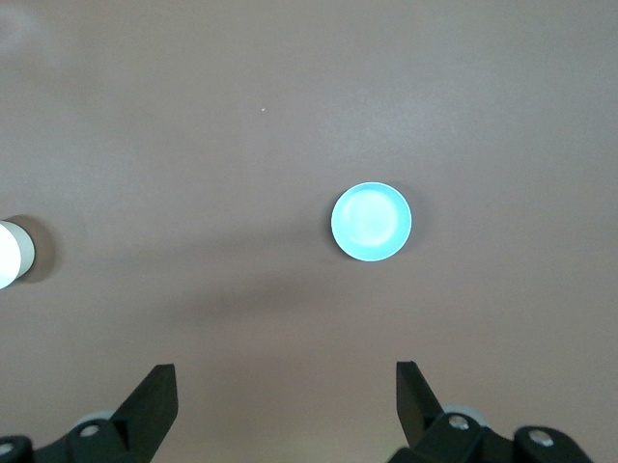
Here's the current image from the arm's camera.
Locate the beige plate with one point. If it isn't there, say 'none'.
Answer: none
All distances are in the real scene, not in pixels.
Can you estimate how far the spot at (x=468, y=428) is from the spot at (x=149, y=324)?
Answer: 0.648 m
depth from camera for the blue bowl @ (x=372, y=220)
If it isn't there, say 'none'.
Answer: 0.592 m
